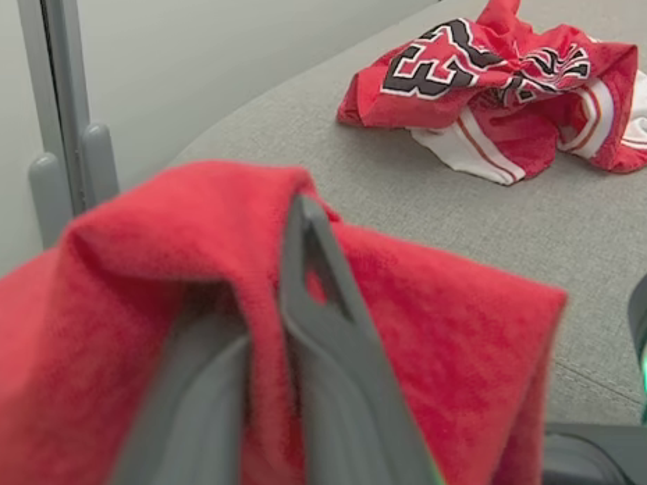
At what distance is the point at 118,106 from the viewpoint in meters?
0.809

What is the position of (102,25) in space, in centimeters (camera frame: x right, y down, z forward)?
(-25.1, -24.5, 73.8)

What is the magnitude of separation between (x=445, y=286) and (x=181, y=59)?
84.2 centimetres

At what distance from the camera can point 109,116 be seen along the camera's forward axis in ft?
2.632

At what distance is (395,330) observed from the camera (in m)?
0.097

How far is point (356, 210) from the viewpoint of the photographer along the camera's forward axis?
48.7 centimetres

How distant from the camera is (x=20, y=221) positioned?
0.742m

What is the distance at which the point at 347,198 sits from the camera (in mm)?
496

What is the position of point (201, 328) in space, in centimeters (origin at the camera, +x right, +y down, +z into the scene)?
(-1.4, 1.0, 8.1)

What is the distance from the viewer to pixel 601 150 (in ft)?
1.614

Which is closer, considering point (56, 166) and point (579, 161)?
point (579, 161)

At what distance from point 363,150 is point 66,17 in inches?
14.89

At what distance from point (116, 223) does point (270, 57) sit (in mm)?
1014

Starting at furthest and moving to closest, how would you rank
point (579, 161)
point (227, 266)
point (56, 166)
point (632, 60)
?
point (56, 166), point (579, 161), point (632, 60), point (227, 266)

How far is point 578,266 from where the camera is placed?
1.433 feet

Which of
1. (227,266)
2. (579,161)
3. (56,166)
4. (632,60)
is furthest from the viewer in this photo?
(56,166)

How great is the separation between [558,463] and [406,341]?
52 millimetres

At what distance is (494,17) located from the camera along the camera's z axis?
50.8 centimetres

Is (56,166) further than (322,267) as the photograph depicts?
Yes

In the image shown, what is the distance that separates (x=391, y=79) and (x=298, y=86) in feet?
0.682

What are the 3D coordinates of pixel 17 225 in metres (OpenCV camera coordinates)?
(-0.341, -0.018, 0.740)

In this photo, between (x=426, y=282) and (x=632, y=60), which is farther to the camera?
(x=632, y=60)

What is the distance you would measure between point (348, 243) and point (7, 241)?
731mm
